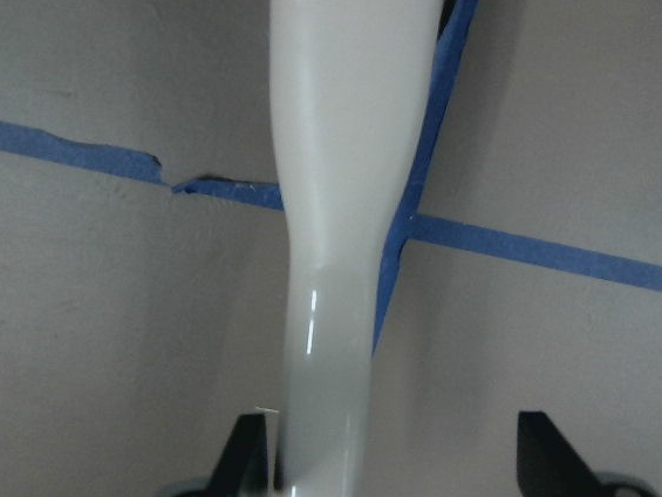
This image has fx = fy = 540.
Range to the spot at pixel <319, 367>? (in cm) 14.5 centimetres.
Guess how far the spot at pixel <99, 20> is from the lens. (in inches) 6.6 inches.
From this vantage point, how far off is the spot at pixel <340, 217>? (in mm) 137 millimetres.
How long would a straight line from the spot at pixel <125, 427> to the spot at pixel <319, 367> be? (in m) 0.121 metres.
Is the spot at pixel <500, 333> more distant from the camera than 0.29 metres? Nope.
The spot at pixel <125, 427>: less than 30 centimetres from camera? Yep.
